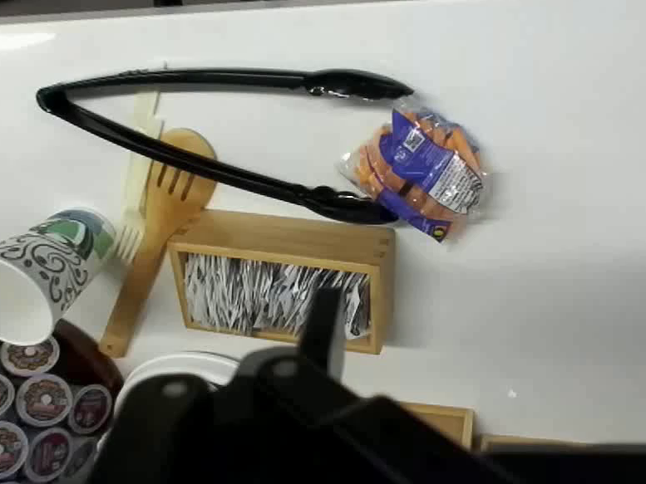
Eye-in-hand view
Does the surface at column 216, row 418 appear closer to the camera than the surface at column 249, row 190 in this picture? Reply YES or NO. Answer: YES
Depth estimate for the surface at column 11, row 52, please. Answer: 0.534 meters
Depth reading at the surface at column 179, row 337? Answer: 0.643 meters
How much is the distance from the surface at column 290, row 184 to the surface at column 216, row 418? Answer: 0.405 meters
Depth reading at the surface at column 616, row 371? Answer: 0.507 meters
